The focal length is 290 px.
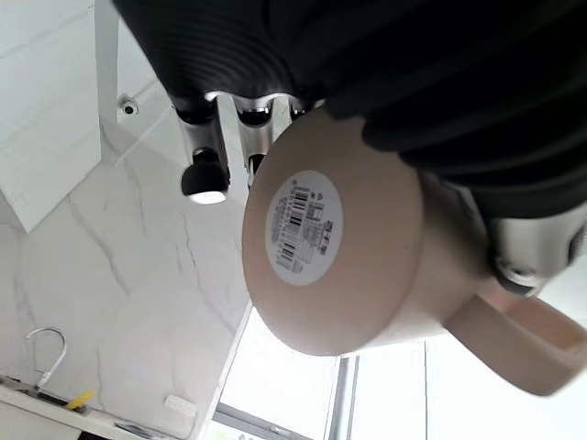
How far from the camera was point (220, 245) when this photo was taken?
44.15 inches

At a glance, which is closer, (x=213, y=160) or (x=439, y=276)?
(x=439, y=276)

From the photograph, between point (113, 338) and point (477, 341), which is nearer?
point (477, 341)

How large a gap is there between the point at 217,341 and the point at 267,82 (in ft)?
3.425

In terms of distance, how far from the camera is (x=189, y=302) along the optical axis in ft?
3.329

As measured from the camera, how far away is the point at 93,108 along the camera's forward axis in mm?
965

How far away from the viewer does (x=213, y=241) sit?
3.665 feet

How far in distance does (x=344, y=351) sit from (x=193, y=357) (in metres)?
1.013

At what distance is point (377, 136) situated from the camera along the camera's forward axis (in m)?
0.061

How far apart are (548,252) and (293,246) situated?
7.0cm

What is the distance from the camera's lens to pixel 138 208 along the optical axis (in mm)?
1072

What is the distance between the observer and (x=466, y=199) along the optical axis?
75 mm

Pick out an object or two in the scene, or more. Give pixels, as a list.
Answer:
- round printed sticker (304, 224)

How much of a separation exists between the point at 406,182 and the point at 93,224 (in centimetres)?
120.7

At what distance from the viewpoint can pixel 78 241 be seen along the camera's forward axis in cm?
97.7

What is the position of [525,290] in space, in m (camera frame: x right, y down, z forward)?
(0.065, 0.015, 0.083)

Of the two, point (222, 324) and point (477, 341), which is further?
point (222, 324)

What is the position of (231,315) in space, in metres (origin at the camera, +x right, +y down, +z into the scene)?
(-0.250, 0.289, 1.047)
